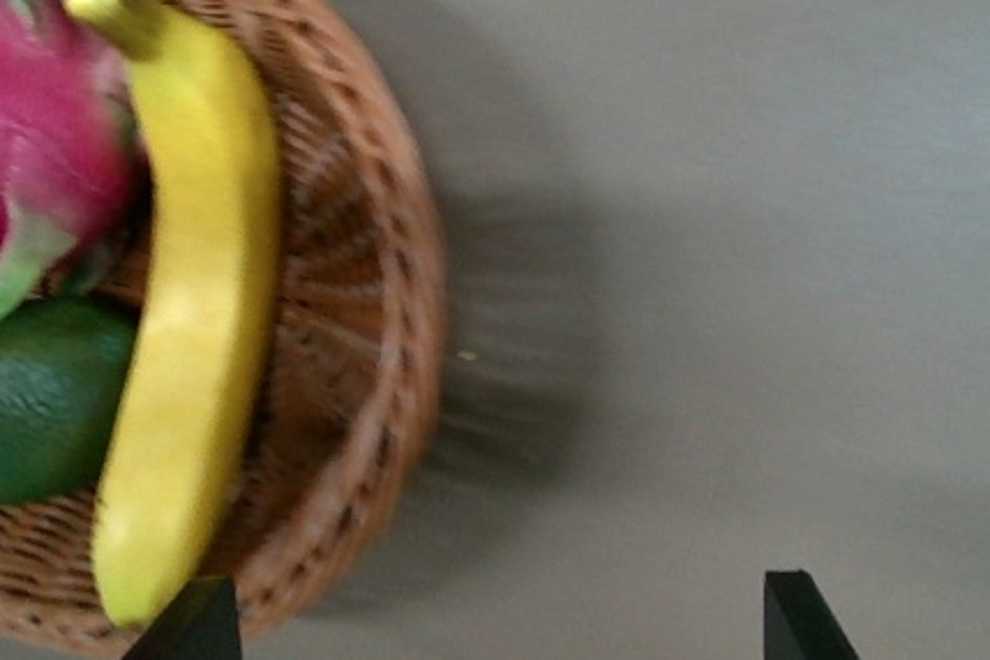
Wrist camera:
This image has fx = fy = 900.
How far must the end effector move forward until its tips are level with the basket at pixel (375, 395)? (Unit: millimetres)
98 millimetres
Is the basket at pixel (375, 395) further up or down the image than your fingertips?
up
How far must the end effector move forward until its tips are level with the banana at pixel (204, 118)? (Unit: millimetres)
117 millimetres
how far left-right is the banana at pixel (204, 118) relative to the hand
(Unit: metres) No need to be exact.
0.10 metres to the left
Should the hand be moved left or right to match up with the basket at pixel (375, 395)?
left
